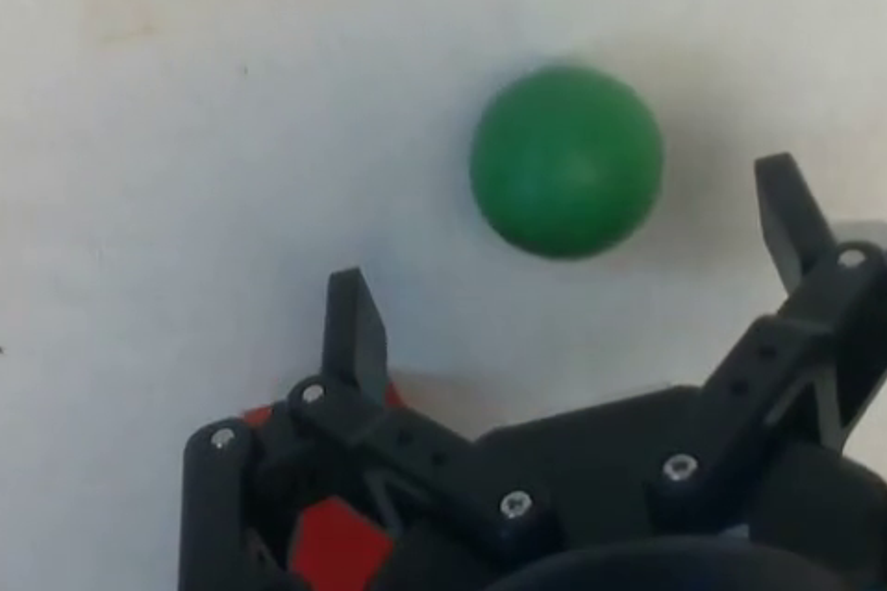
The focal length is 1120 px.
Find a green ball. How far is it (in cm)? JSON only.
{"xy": [567, 156], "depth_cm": 24.0}
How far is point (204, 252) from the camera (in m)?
0.313
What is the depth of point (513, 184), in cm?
24.7
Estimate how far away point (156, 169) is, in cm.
29.8
